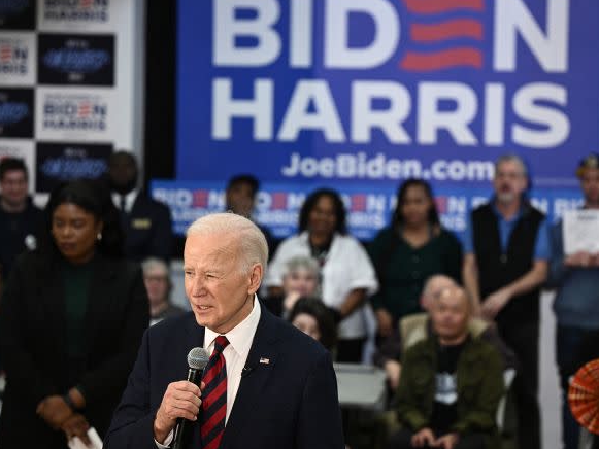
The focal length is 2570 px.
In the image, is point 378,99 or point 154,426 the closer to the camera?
point 154,426

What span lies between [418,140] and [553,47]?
1010 millimetres

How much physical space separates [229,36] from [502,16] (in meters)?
1.70

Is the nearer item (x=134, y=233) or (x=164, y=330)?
(x=164, y=330)

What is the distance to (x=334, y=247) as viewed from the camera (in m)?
13.9

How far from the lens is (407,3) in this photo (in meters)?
15.8

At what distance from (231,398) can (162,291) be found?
28.1 ft

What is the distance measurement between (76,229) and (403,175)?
26.6 ft

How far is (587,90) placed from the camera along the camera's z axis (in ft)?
51.5

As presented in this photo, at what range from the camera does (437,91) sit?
1586 cm

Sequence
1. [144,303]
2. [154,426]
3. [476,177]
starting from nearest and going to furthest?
[154,426], [144,303], [476,177]

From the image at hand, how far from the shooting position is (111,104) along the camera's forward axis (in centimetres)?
1601

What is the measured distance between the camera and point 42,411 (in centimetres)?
787

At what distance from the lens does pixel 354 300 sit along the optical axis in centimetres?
1369

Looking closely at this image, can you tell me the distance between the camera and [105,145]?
16052 mm

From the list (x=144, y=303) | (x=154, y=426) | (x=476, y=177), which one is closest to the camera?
(x=154, y=426)

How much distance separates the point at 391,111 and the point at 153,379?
1083cm

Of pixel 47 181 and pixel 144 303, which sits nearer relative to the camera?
pixel 144 303

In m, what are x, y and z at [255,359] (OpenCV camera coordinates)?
(-0.09, 0.27, 5.06)

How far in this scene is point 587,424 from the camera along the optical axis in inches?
342

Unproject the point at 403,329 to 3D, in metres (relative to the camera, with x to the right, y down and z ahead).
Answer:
(0.52, 0.52, 12.78)

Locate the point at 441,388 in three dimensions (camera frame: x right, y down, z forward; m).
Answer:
(0.65, 0.75, 11.73)

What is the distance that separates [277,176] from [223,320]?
11081 mm
